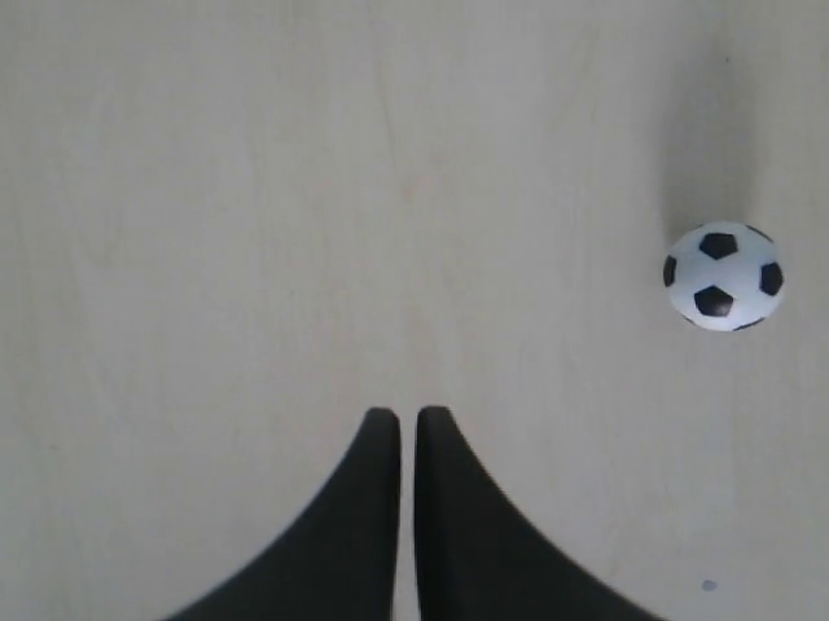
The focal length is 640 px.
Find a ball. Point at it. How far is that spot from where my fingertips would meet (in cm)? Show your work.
Where the fingertips would meet: at (409, 452), depth ≈ 12.0 cm
Ball: at (720, 272), depth ≈ 19.6 cm
Ahead = object depth - fingertip depth = 19.6 - 12.0 = 7.6 cm
Right of the fingertips ≈ 9.5 cm
Down from the fingertips ≈ -3.5 cm
Total distance = sqrt(ahead^2 + right^2 + down^2) = sqrt(7.6^2 + 9.5^2 + (-3.5)^2) = 12.7 cm
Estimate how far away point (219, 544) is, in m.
0.263
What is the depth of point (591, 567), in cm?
24.0
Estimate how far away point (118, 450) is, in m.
0.267
